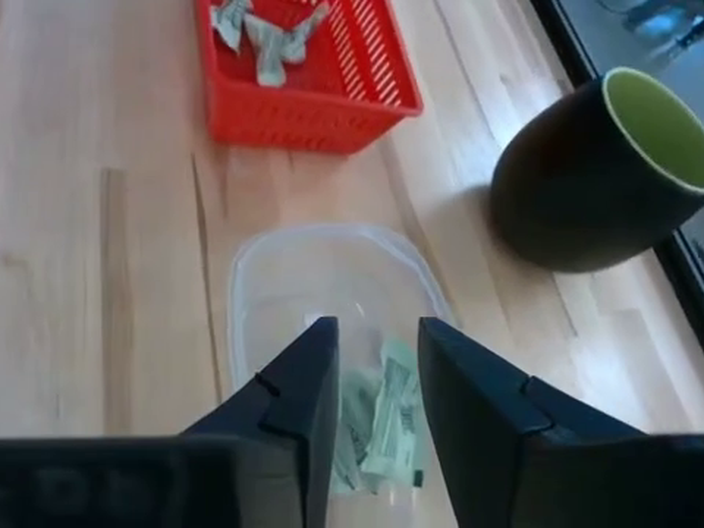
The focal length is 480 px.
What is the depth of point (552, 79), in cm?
44.2
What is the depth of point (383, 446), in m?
0.21
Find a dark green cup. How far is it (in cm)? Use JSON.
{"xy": [607, 173], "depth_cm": 23.9}
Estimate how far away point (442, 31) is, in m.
0.40
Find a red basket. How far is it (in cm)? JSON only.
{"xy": [357, 43], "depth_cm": 30.2}
